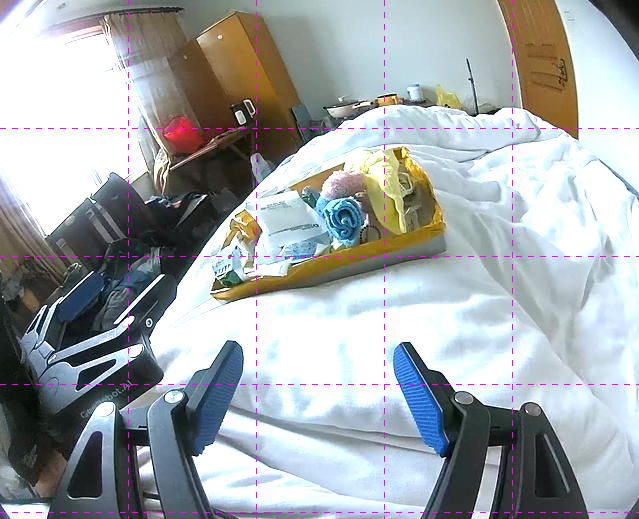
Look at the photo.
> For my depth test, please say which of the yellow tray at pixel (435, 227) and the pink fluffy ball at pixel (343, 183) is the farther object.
pink fluffy ball
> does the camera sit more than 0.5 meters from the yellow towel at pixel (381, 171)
No.
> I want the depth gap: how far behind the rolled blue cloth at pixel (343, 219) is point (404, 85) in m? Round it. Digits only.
1.73
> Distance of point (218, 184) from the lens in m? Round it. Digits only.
2.30
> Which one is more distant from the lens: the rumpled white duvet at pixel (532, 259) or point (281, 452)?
rumpled white duvet at pixel (532, 259)
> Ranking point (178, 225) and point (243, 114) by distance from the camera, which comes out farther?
point (243, 114)
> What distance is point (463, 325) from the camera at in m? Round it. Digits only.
0.17
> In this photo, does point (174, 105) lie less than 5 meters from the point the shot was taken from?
Yes.
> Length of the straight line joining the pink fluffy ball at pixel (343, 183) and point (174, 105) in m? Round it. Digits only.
2.56
